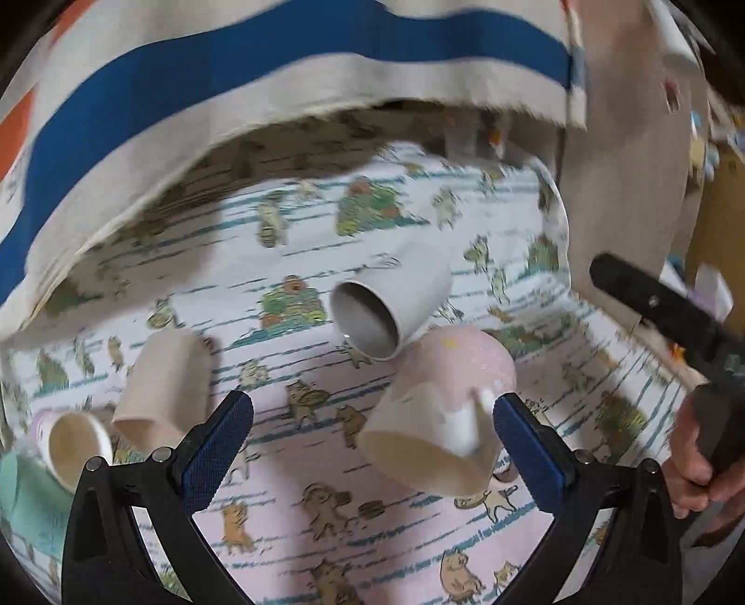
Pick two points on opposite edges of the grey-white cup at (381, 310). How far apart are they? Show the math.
Real span ≈ 12.9 cm
Edges: (342, 334), (449, 269)
Span in the image = √((449 - 342)² + (334 - 269)²) = 125 px
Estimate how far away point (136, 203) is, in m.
0.127
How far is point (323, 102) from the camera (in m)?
0.161
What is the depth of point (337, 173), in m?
0.268
